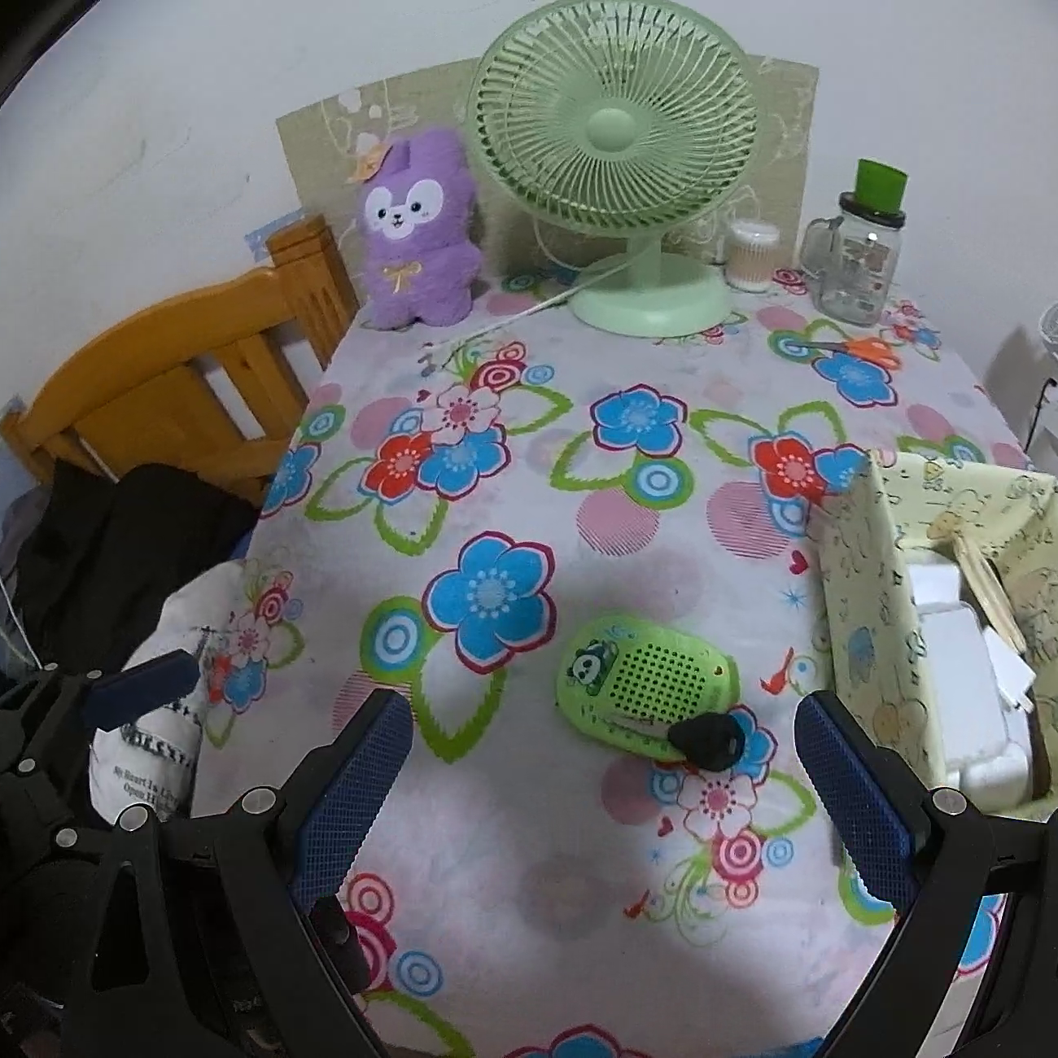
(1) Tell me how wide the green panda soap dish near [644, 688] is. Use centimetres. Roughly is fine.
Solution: Around 9 cm across.
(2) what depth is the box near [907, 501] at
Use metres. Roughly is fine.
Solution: Maybe 0.25 m.
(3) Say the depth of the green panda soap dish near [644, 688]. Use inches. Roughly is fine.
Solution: 11 in or so.
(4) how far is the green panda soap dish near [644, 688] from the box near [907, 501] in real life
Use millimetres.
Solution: Looks like 184 mm.
